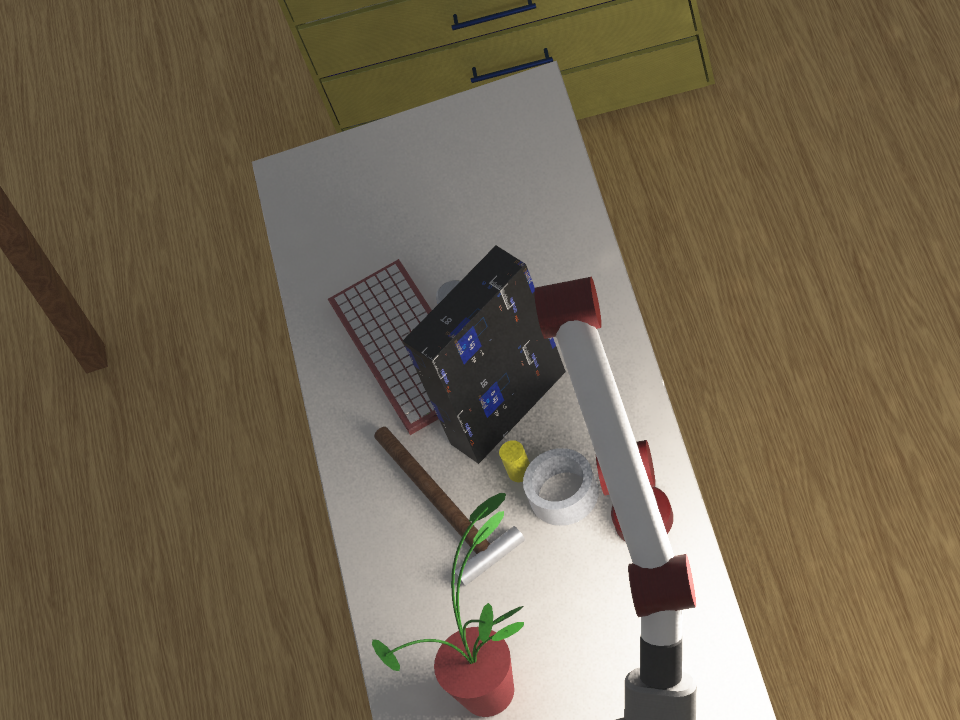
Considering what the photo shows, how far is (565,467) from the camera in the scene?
3.400 metres

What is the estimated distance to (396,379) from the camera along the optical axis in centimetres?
355.7

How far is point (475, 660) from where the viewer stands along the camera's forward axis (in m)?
3.161

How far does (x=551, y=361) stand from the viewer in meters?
3.463

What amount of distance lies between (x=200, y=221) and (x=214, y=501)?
69.7cm

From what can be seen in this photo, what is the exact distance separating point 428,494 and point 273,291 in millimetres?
1414

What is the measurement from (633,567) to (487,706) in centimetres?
47.1

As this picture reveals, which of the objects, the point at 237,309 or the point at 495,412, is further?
the point at 237,309

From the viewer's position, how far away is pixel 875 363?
4.326m

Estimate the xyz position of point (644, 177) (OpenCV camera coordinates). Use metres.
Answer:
(0.333, -0.369, 4.690)

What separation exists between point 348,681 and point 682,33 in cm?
145.3

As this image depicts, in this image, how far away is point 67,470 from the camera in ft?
15.163

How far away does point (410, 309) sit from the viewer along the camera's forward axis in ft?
11.891

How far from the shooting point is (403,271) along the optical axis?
12.036ft

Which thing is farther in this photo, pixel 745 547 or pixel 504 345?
pixel 745 547

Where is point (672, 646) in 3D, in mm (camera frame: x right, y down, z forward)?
(235, 349, 2826)

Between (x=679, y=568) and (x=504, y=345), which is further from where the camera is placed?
(x=504, y=345)
